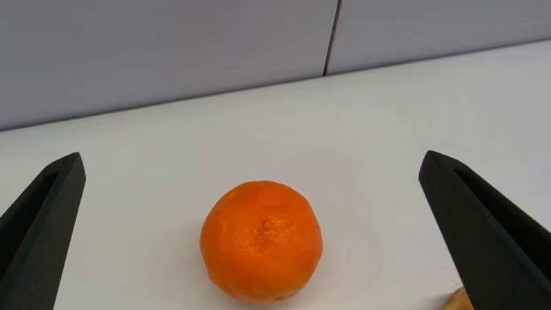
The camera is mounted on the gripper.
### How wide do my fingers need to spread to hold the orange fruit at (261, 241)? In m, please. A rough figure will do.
0.07 metres

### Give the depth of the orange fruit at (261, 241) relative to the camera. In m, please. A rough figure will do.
0.25 metres

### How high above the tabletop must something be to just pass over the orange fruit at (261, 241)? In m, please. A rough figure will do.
0.07 metres

